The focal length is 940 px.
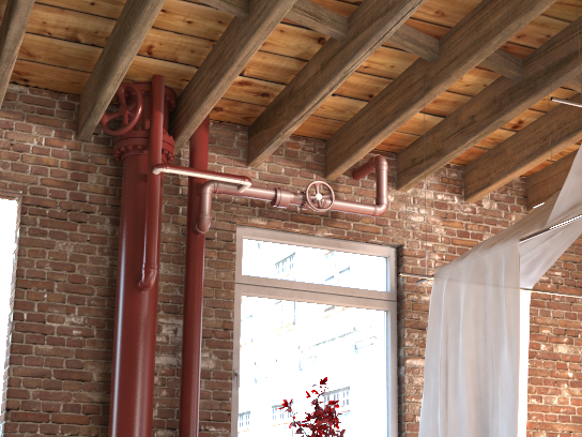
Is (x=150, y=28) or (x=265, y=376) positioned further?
(x=265, y=376)

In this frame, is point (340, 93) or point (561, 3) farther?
point (340, 93)

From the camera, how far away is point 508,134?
676 centimetres

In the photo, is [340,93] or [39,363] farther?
[340,93]

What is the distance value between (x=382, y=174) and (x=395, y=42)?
1291 mm

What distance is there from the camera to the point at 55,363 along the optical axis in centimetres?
560

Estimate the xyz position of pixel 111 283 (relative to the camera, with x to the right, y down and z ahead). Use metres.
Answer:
(-1.12, 0.41, 5.88)

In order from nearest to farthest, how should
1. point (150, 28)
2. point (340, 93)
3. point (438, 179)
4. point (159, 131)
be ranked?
point (150, 28), point (159, 131), point (340, 93), point (438, 179)

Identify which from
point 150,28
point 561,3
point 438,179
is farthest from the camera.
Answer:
point 438,179

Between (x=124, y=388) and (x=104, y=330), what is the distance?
49cm

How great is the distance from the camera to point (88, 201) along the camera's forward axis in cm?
597

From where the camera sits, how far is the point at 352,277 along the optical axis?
672 centimetres

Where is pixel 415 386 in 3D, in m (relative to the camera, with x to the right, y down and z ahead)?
(0.88, 1.18, 6.59)

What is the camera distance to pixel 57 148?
599 centimetres

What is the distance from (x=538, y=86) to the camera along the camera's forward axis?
561 cm

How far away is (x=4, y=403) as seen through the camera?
5.47m

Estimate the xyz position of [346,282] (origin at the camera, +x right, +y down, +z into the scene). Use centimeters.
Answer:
(39, 45, 669)

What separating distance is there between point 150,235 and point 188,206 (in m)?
0.51

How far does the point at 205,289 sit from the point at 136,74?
4.67ft

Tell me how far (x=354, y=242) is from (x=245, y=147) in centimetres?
105

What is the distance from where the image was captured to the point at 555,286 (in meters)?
7.35

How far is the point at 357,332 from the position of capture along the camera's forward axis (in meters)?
6.62

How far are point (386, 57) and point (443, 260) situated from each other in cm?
185
